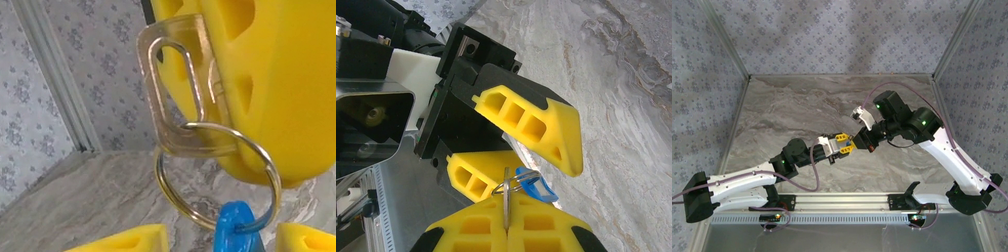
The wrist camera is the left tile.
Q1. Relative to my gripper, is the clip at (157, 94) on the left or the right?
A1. left

